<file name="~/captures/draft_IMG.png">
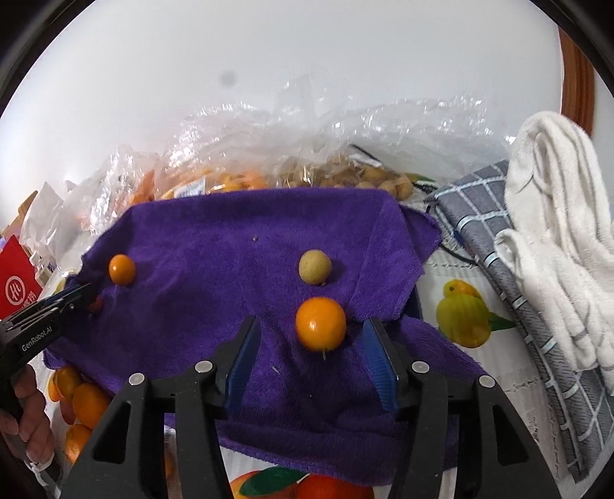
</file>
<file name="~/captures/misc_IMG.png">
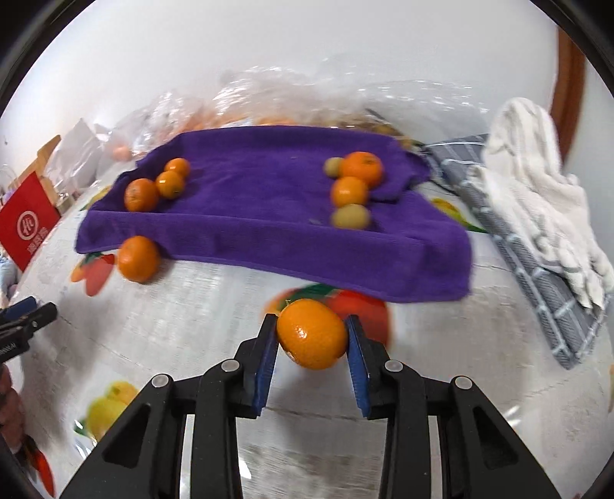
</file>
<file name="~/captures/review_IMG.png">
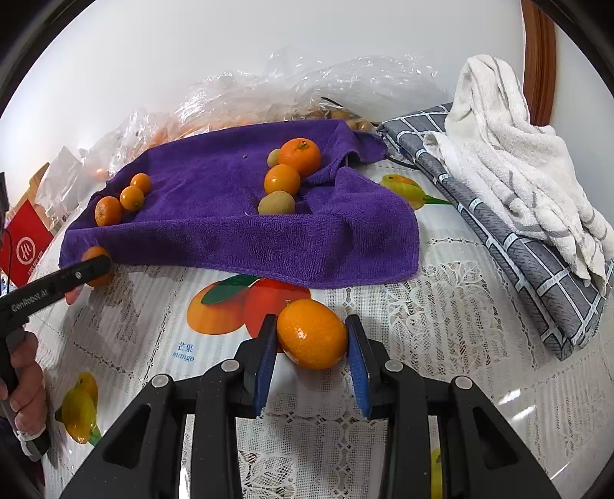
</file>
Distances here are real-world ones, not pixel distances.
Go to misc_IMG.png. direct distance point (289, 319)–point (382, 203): 6.0 in.
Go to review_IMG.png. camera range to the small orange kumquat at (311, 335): 3.8 in.
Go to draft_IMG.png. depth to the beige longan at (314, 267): 6.6 in.
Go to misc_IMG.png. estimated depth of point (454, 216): 8.7 in.
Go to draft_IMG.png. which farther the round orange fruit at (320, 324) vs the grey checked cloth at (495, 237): The grey checked cloth.
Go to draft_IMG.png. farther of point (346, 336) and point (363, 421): Point (346, 336).
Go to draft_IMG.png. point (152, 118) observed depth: 11.1 in.
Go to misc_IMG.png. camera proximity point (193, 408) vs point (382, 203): Point (193, 408).
